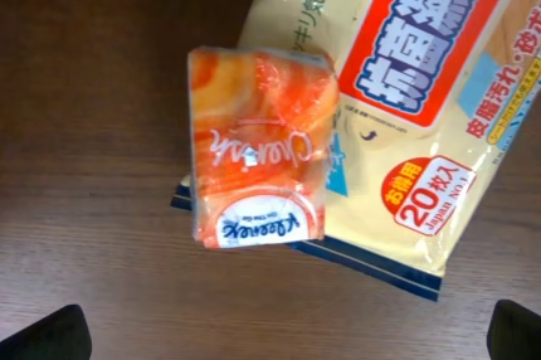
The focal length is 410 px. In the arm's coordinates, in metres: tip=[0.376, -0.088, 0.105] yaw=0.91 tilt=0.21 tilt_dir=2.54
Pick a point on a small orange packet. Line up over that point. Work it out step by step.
Small orange packet: at (263, 92)
Where the gripper would land: (291, 224)
Gap right in the image ≈ -0.011 m
Gap up in the image ≈ 0.051 m
Image right, in the arm's axes = (cos(yaw), sin(yaw)) = (cos(0.91), sin(0.91)) = (0.614, 0.790)
Image up, in the arm's axes = (-sin(yaw), cos(yaw)) = (-0.790, 0.614)
Move = gap right × image right + gap up × image up = -0.011 × (0.614, 0.790) + 0.051 × (-0.790, 0.614) = (-0.047, 0.023) m
New position = tip + move = (0.376, -0.088) + (-0.047, 0.023) = (0.329, -0.065) m
Length of the move = √((-0.047)² + 0.023²) = 0.052 m
Already lined up (within 0.02 m)? 0.052 ≥ 0.02, so no
